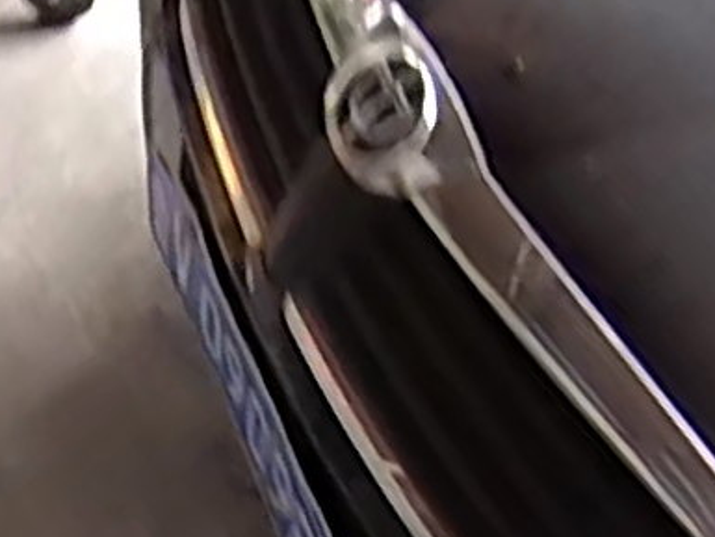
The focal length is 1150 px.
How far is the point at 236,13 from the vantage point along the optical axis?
37.13 inches

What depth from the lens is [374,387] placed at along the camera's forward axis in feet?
2.573

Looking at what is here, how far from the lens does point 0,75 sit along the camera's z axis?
1.860m

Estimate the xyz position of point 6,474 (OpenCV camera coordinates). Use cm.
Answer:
(-47.4, 27.8, 150.7)

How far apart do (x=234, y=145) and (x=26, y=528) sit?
78.0cm

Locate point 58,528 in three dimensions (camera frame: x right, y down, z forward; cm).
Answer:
(-39.3, 34.1, 146.8)

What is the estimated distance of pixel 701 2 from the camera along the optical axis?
2.478 feet

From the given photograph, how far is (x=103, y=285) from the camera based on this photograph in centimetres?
167.7

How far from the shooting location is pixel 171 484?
1.519 meters

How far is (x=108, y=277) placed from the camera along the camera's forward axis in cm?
168.3

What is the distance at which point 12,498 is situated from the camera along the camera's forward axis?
4.888 ft

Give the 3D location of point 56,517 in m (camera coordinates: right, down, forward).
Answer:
(-0.398, 0.328, 1.478)

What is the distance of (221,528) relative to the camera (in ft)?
4.899

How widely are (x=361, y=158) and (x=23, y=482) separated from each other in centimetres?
93.7

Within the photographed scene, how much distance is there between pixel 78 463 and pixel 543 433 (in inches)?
38.67
